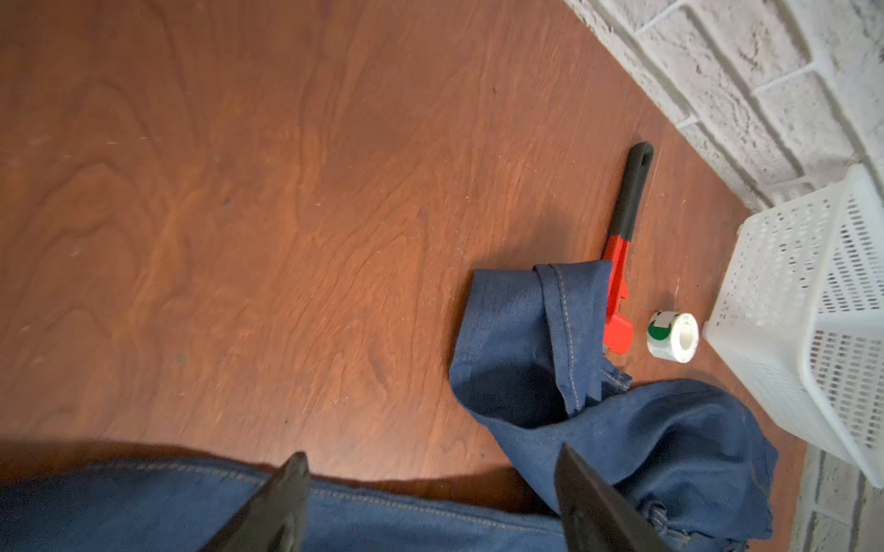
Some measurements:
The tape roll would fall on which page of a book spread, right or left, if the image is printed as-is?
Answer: Right.
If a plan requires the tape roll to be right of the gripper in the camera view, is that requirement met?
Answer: Yes.
